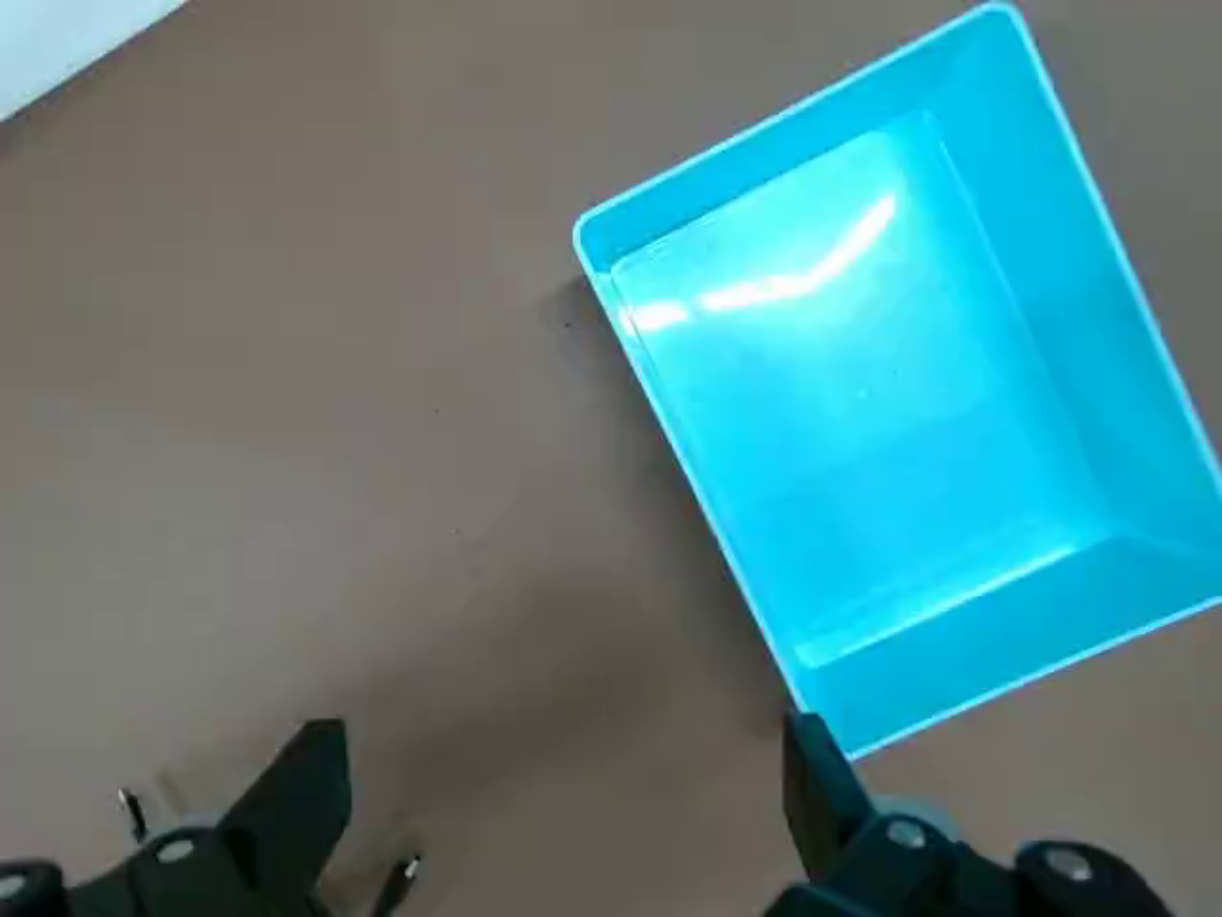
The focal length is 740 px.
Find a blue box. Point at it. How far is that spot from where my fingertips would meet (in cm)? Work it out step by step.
Where the fingertips would meet: pixel (572, 721), depth ~ 15.6 cm
Blue box: pixel (898, 461), depth ~ 47.2 cm
Forward = object depth - fingertip depth = 47.2 - 15.6 = 31.6 cm
Right of the fingertips ~ 19.1 cm
Down from the fingertips ~ -5.5 cm
Distance = sqrt(forward**2 + right**2 + down**2) = sqrt(31.6**2 + 19.1**2 + (-5.5)**2) = 37.3 cm
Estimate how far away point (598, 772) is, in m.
0.508
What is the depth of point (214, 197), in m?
0.488
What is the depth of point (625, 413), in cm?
48.3
